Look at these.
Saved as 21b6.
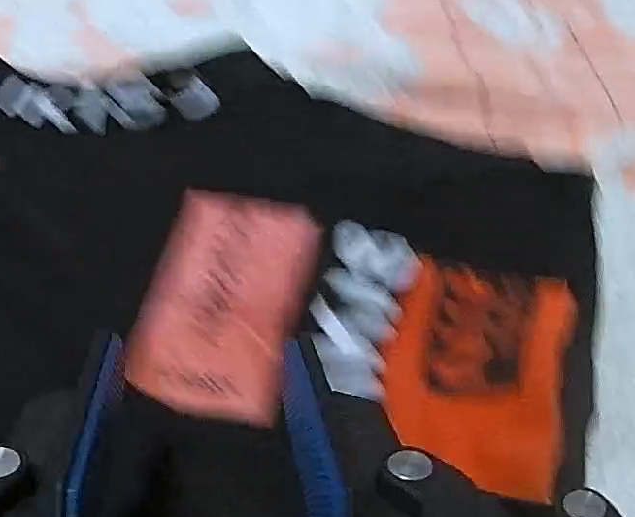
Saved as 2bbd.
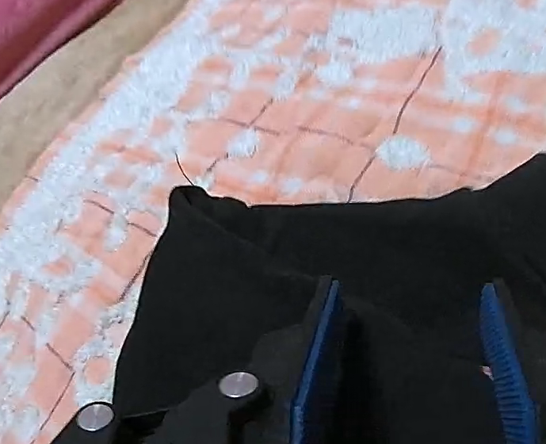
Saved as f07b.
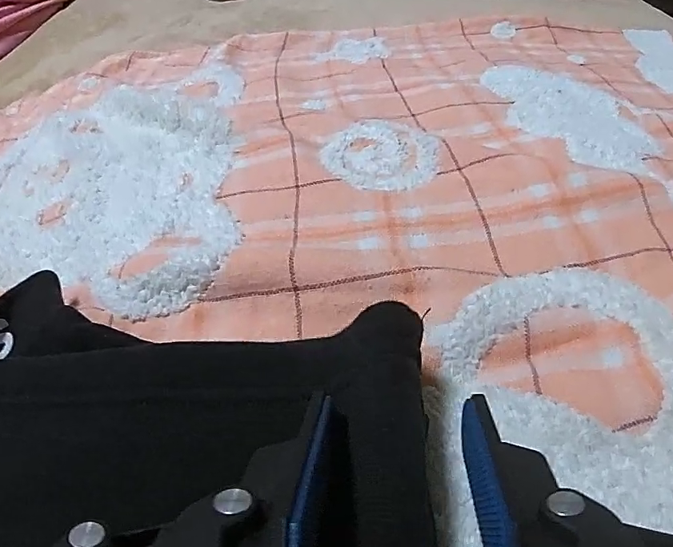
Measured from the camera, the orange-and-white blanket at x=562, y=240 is one hundred eighty-seven millimetres away.
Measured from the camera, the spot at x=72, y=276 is two hundred eleven millimetres away.
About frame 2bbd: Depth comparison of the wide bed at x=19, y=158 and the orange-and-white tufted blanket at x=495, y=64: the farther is the wide bed.
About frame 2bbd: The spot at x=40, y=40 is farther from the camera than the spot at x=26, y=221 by one hundred seventy millimetres.
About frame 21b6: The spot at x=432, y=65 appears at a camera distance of two hundred seventy-seven millimetres.
